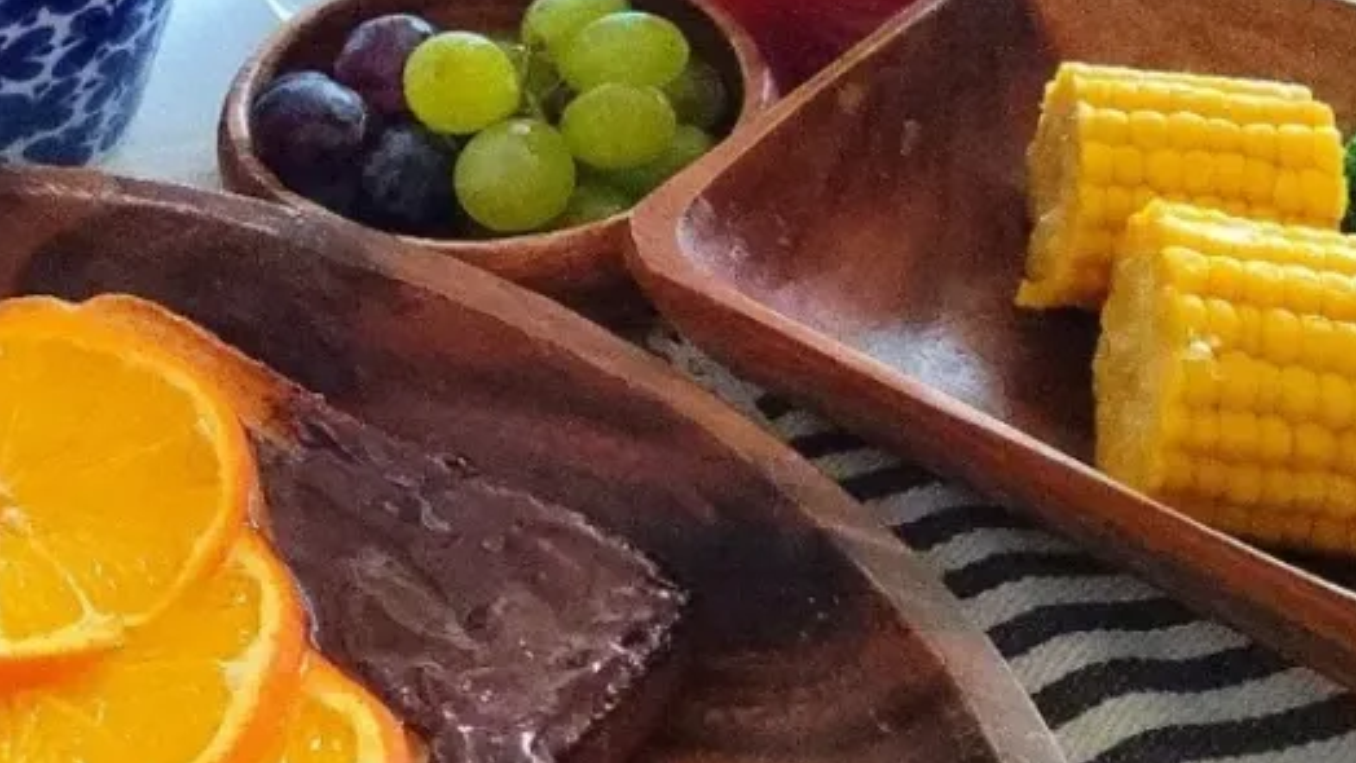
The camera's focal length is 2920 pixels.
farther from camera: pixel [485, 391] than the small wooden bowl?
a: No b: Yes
a
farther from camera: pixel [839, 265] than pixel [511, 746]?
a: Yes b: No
a
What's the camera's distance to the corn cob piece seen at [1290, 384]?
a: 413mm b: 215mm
a
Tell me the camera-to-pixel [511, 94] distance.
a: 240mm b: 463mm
b
